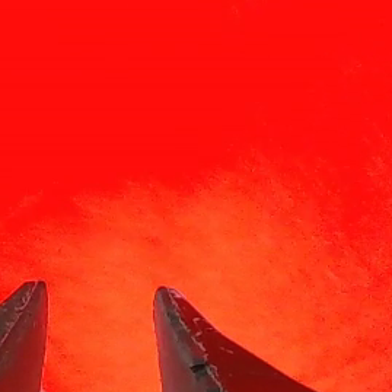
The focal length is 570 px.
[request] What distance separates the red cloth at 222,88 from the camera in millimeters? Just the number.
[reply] 166
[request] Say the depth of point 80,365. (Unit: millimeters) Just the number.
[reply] 222
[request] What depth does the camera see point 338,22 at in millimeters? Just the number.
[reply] 157
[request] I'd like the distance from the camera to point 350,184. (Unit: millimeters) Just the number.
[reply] 178
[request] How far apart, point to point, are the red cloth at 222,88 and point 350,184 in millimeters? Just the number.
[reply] 49
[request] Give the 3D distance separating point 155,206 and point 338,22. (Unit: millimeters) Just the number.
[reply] 75
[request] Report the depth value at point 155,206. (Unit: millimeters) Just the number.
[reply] 186
